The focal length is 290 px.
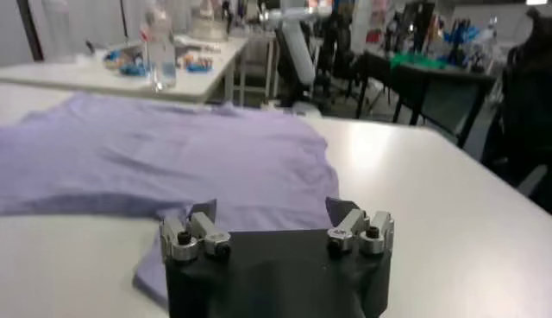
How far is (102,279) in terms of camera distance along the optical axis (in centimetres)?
22.3

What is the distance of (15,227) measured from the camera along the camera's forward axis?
0.258 m

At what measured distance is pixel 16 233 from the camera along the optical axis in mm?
252

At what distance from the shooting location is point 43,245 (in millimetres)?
243

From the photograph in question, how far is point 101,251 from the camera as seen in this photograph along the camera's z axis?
24.3cm

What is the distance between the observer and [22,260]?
23.0cm

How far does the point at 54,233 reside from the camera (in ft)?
0.835

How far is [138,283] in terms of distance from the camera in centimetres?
22.9

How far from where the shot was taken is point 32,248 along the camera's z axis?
24.0 centimetres
